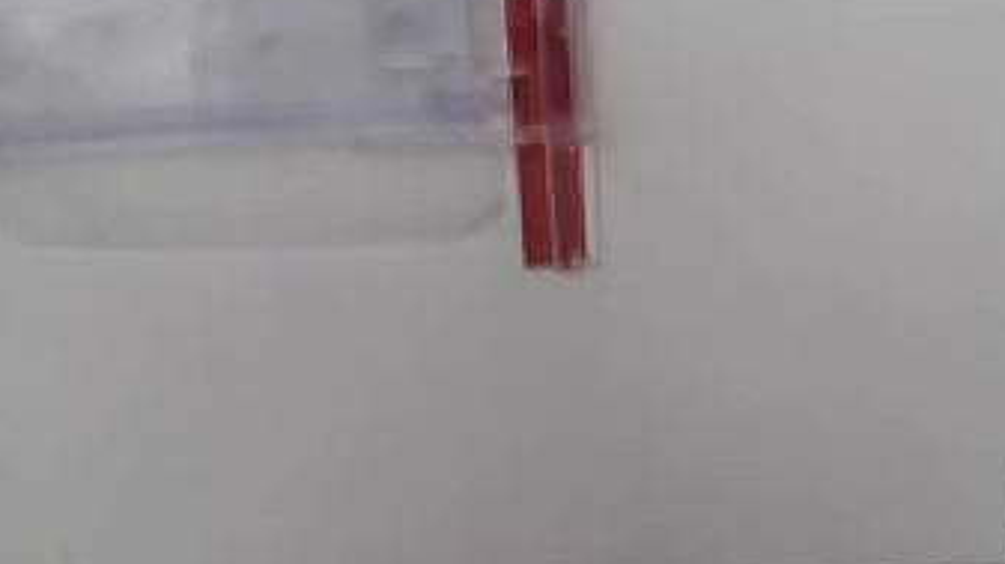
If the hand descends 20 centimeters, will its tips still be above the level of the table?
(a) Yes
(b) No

(b)

